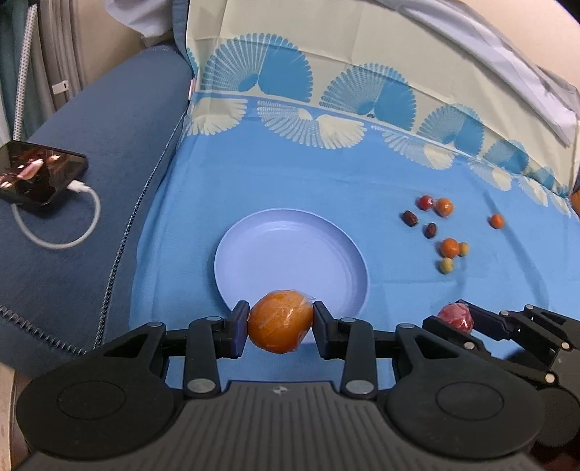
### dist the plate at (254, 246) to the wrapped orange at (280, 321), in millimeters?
Approximately 240 mm

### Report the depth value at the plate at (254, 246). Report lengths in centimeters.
Approximately 36.1 cm

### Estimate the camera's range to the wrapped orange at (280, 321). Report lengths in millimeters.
Approximately 126 mm

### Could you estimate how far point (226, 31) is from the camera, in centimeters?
Approximately 45.6 cm

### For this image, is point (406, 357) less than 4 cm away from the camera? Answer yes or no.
No

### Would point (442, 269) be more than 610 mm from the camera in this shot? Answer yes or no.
No

